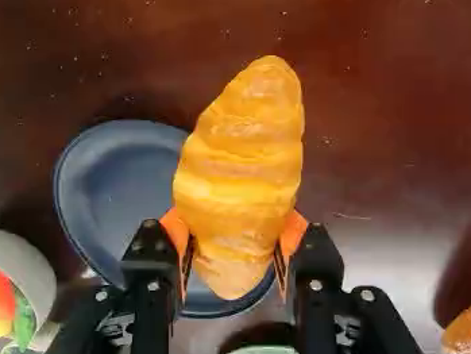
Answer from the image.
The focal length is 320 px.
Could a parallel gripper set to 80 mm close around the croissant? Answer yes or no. Yes.
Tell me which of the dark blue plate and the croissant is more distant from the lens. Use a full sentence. Ranking the dark blue plate and the croissant by depth, the farther comes out as the dark blue plate.
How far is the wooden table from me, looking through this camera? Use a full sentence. The camera is separated from the wooden table by 215 mm.
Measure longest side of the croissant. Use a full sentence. Taking its longest dimension, the croissant measures about 117 mm.
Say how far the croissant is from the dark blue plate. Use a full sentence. The direct distance between the croissant and the dark blue plate works out to 246 mm.
